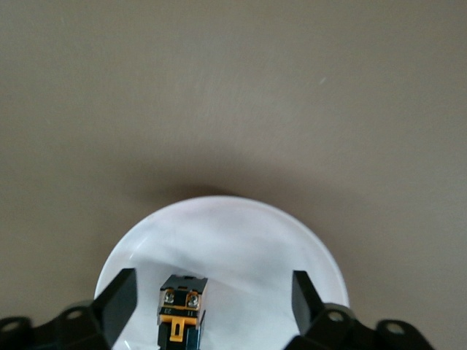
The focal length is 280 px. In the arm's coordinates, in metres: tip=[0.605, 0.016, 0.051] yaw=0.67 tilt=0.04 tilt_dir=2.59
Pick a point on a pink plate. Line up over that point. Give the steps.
Pink plate: at (247, 240)
Spot straight below the gripper: (221, 251)
Offset right in the picture ~ 0.020 m
Offset up in the picture ~ 0.009 m
Picture right, in the arm's axes = (cos(yaw), sin(yaw)) = (cos(0.67), sin(0.67)) = (0.784, 0.621)
Picture up, in the arm's axes = (-sin(yaw), cos(yaw)) = (-0.621, 0.784)
Move = offset right * picture right + offset up * picture up = 0.020 * (0.784, 0.621) + 0.009 * (-0.621, 0.784) = (0.010, 0.019) m
Goal = tip + move = (0.605, 0.016) + (0.010, 0.019) = (0.615, 0.035) m
Distance to move = sqrt(0.010**2 + 0.019**2) = 0.021 m
Lined up already (within 0.02 m)? 0.021 >= 0.02, so no
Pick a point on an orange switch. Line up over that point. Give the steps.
Orange switch: at (182, 312)
Spot straight below the gripper: (221, 251)
Offset right in the picture ~ -0.024 m
Offset up in the picture ~ -0.028 m
Picture right, in the arm's axes = (cos(yaw), sin(yaw)) = (cos(0.67), sin(0.67)) = (0.784, 0.621)
Picture up, in the arm's axes = (-sin(yaw), cos(yaw)) = (-0.621, 0.784)
Move = offset right * picture right + offset up * picture up = -0.024 * (0.784, 0.621) + (-0.028) * (-0.621, 0.784) = (-0.001, -0.037) m
Goal = tip + move = (0.605, 0.016) + (-0.001, -0.037) = (0.604, -0.021) m
Distance to move = sqrt((-0.001)**2 + (-0.037)**2) = 0.037 m
Lined up already (within 0.02 m)? 0.037 >= 0.02, so no
